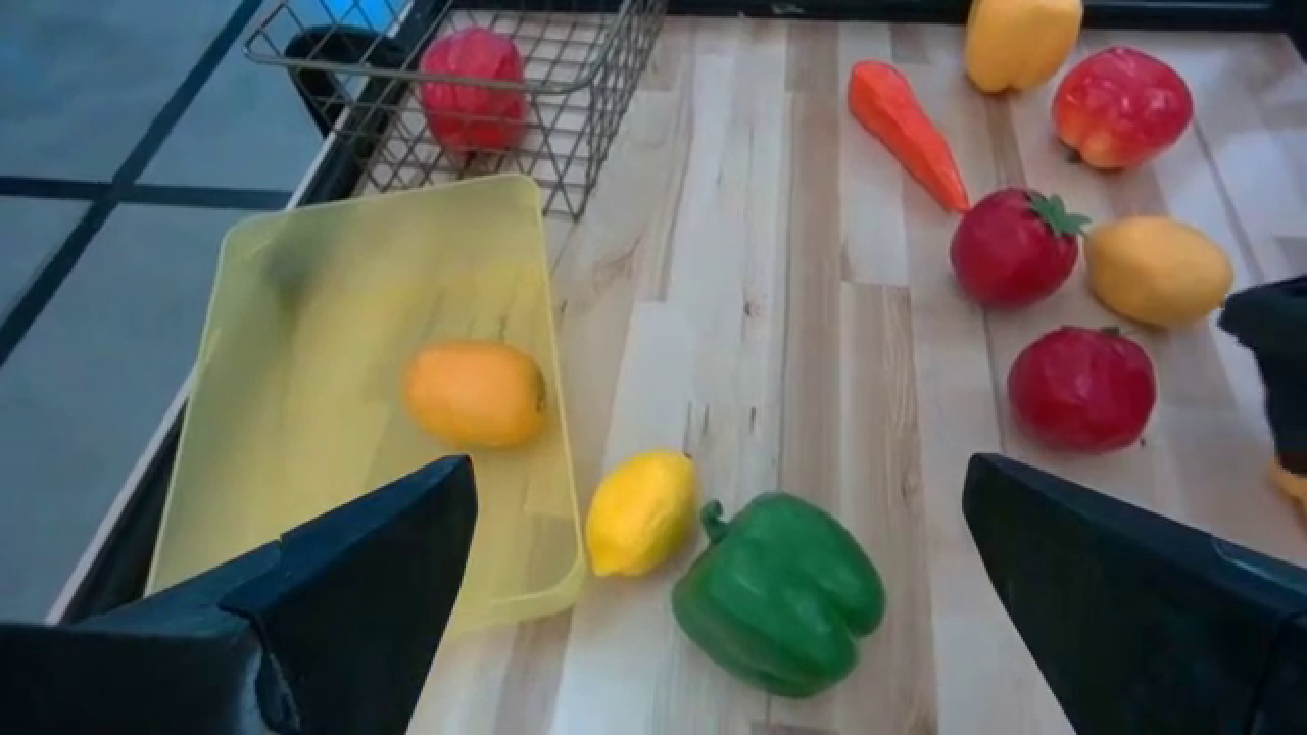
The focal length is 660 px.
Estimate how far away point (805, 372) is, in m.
0.40
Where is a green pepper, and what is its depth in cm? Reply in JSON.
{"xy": [779, 595], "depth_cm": 26.3}
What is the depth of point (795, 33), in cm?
57.2
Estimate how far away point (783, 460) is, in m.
0.37
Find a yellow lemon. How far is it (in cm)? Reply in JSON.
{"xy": [646, 497], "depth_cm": 31.4}
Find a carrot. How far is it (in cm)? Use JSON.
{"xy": [883, 101], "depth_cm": 47.7}
